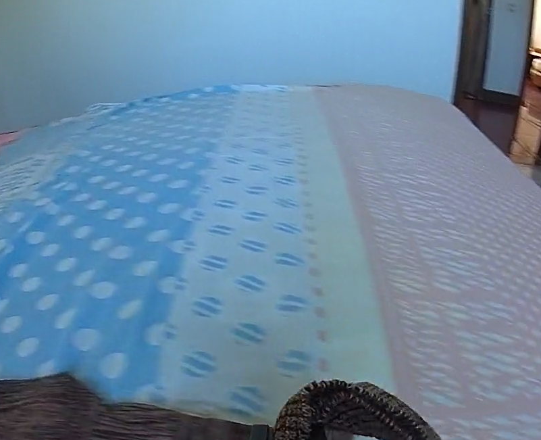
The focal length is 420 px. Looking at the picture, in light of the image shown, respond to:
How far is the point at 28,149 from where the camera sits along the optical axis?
102.4 centimetres

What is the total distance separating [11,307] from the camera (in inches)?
18.39

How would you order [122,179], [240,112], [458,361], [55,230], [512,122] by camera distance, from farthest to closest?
1. [512,122]
2. [240,112]
3. [122,179]
4. [55,230]
5. [458,361]

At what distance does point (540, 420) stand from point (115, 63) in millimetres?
2201

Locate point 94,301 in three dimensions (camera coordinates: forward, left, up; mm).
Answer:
(453, 208, -88)

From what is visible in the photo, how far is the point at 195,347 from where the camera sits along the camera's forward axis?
1.258 ft

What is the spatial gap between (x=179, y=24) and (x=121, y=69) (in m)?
0.369

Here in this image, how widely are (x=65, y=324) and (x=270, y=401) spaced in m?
0.266

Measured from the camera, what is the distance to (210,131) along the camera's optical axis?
91.0cm

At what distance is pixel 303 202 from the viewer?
2.008 ft

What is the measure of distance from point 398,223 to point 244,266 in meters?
0.225

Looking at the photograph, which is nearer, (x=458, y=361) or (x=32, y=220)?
(x=458, y=361)

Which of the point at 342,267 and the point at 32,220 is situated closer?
the point at 342,267

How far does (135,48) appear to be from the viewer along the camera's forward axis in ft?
6.293

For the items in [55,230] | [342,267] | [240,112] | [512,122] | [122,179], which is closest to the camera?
[342,267]

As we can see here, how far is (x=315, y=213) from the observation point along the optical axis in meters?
0.581

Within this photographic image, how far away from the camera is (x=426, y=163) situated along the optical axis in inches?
28.95

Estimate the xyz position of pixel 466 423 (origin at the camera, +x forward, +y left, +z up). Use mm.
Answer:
(296, -171, -166)

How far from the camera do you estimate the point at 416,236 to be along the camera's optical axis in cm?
53.5

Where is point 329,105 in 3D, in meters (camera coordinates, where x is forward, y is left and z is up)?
(1.049, -0.147, 0.303)

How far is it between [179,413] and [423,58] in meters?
2.147

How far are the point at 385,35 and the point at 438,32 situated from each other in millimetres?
287

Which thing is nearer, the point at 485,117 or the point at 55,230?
the point at 55,230
